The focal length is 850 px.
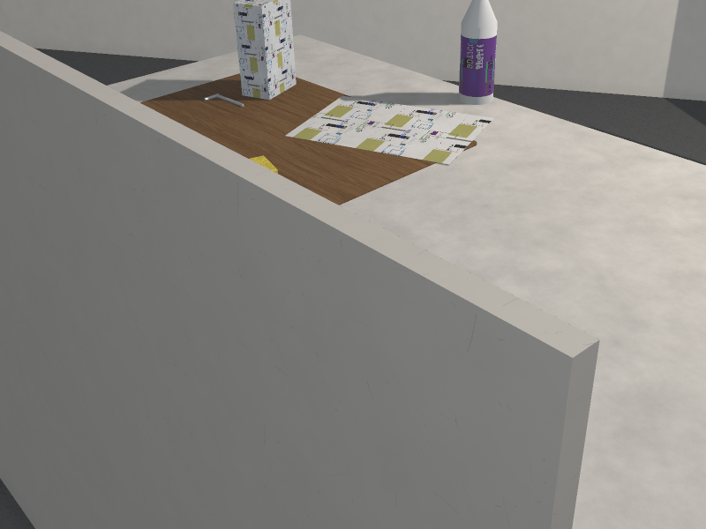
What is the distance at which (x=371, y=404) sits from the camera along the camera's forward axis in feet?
1.72

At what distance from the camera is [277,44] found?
61.77 inches

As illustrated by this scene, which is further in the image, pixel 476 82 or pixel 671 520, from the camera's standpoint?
pixel 476 82

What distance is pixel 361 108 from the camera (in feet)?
5.04

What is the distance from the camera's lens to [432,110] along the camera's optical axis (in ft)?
4.97

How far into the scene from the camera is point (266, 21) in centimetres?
152.0

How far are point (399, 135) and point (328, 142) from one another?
12.0 centimetres

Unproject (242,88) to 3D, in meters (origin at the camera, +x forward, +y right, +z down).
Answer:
(1.605, -0.209, -0.332)

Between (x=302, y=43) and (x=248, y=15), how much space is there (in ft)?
1.27

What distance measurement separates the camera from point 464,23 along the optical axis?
1481 mm

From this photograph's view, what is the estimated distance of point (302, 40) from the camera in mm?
1914

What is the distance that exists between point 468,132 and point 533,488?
1.05 metres

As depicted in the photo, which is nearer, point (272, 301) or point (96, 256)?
point (272, 301)

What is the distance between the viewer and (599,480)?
2.445ft

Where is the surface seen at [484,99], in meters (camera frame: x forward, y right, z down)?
(1.535, 0.238, -0.299)

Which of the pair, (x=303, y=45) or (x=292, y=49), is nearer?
(x=292, y=49)

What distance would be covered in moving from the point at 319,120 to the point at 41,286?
0.63m
